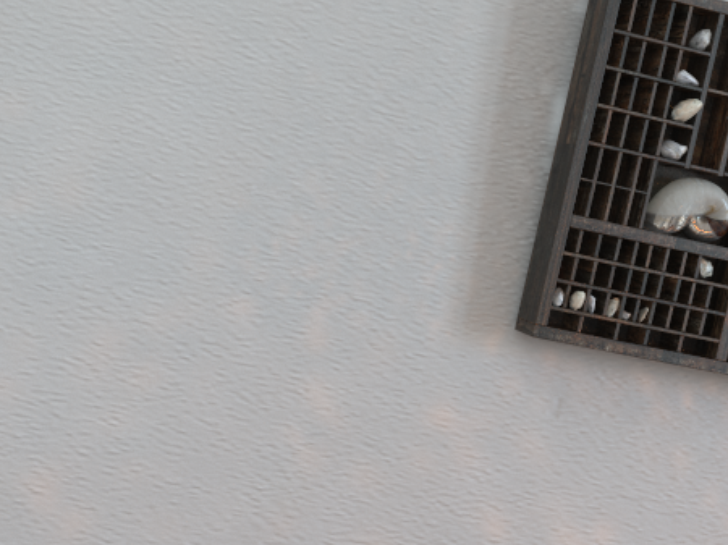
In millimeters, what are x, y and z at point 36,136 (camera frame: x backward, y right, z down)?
(-1517, -349, -145)

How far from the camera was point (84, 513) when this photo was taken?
5.10 ft

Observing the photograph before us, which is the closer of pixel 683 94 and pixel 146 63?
pixel 146 63

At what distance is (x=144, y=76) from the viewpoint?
5.06 feet

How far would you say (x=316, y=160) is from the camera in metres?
1.60

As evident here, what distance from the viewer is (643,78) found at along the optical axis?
5.31 feet

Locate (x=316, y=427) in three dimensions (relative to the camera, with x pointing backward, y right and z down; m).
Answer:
(-1.62, -0.05, 0.17)

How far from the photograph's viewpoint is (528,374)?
5.51ft

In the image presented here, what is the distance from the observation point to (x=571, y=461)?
1698mm

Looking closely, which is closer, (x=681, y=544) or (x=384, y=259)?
(x=384, y=259)

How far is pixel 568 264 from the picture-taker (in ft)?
5.35

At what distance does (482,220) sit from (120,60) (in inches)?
17.7

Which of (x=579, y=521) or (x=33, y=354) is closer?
(x=33, y=354)

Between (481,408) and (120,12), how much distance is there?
606 millimetres

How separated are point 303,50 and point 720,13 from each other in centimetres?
47

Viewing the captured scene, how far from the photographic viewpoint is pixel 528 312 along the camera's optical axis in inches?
64.5

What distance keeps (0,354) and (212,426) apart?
244 mm

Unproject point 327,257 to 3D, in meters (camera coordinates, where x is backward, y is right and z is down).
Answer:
(-1.61, -0.04, -0.02)

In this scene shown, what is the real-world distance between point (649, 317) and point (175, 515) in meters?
0.58

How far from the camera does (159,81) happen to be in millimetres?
1547

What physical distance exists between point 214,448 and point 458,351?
0.99 ft
